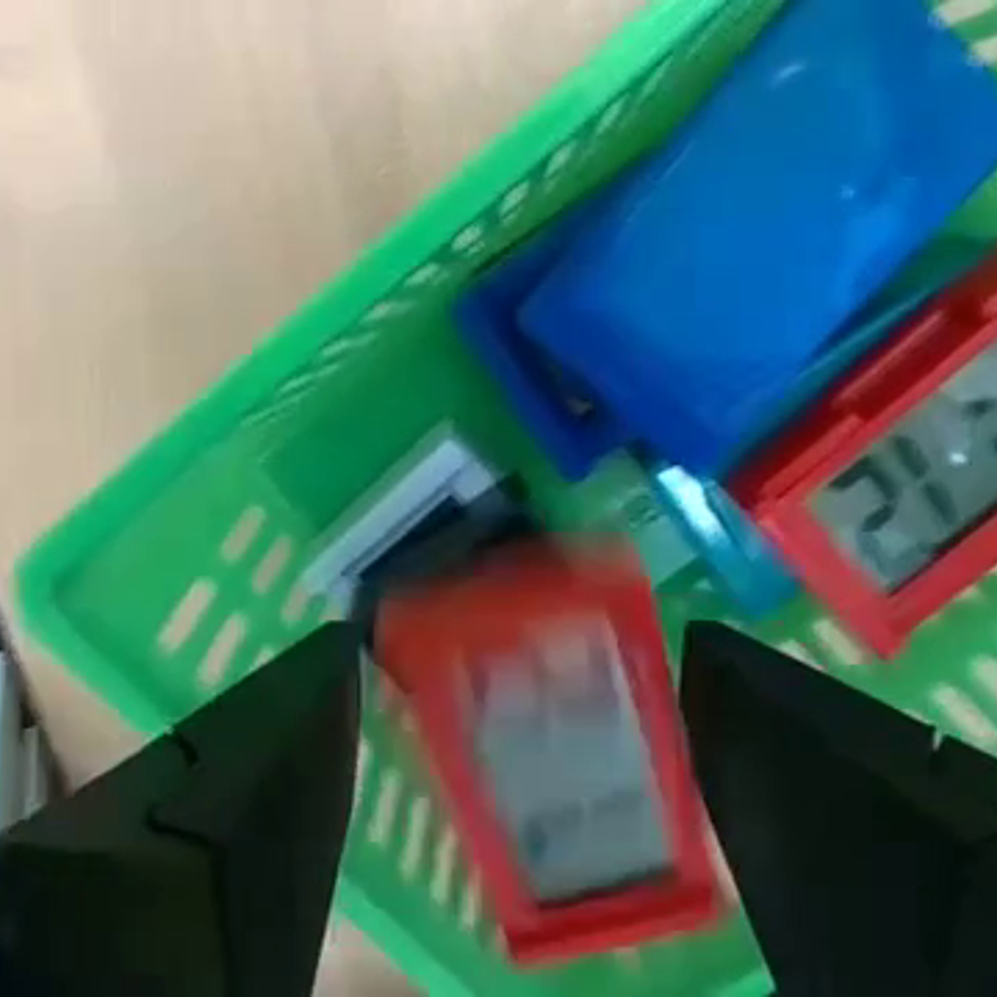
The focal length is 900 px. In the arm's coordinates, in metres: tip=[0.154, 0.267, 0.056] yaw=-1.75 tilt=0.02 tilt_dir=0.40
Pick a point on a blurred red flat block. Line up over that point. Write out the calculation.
Blurred red flat block: pixel (555, 749)
Spot straight below the gripper: (520, 655)
Error right in the picture: about 0.005 m
Error up in the picture: about -0.009 m
Picture right, in the arm's axes = (cos(yaw), sin(yaw)) = (cos(-1.75), sin(-1.75)) = (-0.178, -0.984)
Picture up, in the arm's axes = (-sin(yaw), cos(yaw)) = (0.984, -0.178)
Move = error right * picture right + error up * picture up = 0.005 * (-0.178, -0.984) + (-0.009) * (0.984, -0.178) = (-0.010, -0.003) m
Target = tip + move = (0.154, 0.267) + (-0.010, -0.003) = (0.144, 0.264) m
Length of the move = sqrt((-0.010)^2 + (-0.003)^2) = 0.010 m
Lined up before the move (within 0.02 m)? 0.010 < 0.02, so yes
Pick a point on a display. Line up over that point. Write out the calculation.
Display: pixel (970, 430)
Spot straight below the gripper: (520, 655)
Error right in the picture: about 0.066 m
Error up in the picture: about 0.021 m
Picture right, in the arm's axes = (cos(yaw), sin(yaw)) = (cos(-1.75), sin(-1.75)) = (-0.178, -0.984)
Picture up, in the arm's axes = (-sin(yaw), cos(yaw)) = (0.984, -0.178)
Move = error right * picture right + error up * picture up = 0.066 * (-0.178, -0.984) + 0.021 * (0.984, -0.178) = (0.009, -0.069) m
Target = tip + move = (0.154, 0.267) + (0.009, -0.069) = (0.163, 0.198) m
Length of the move = sqrt(0.009^2 + (-0.069)^2) = 0.070 m
Lined up before the move (within 0.02 m)? 0.070 >= 0.02, so no
